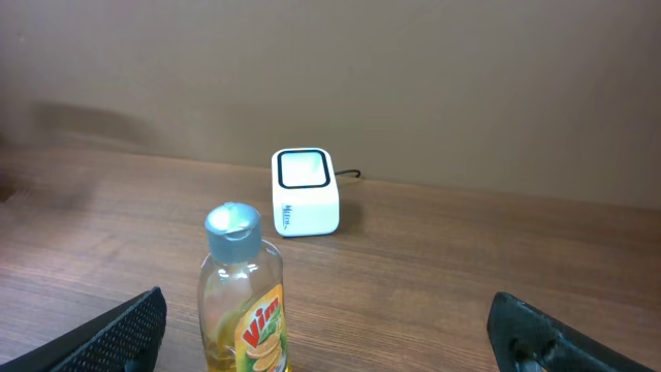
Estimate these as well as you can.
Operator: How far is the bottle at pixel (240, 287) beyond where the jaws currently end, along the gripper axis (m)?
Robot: 0.083
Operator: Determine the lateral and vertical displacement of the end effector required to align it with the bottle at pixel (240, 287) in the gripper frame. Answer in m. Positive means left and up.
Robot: [0.052, -0.067]
